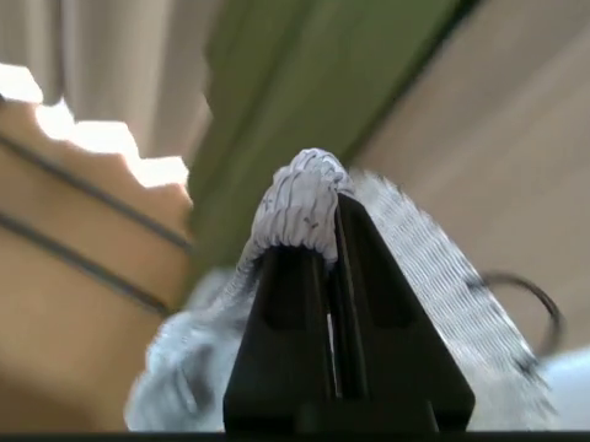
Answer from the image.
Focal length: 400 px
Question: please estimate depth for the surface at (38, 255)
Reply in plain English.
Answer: It's 29.3 inches away.

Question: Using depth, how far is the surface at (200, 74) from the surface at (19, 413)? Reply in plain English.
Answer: It comes to 26.4 inches.

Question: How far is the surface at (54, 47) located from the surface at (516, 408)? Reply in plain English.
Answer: The distance is about 42.0 inches.

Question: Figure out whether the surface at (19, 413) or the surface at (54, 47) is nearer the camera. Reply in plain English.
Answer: The closer one is the surface at (19, 413).

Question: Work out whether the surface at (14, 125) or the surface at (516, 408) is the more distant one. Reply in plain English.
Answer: The farther one is the surface at (14, 125).

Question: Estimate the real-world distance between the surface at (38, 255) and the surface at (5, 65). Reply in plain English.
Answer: ~18.3 inches

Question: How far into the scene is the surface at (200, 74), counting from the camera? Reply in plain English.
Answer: The surface at (200, 74) sits about 31.4 inches away.

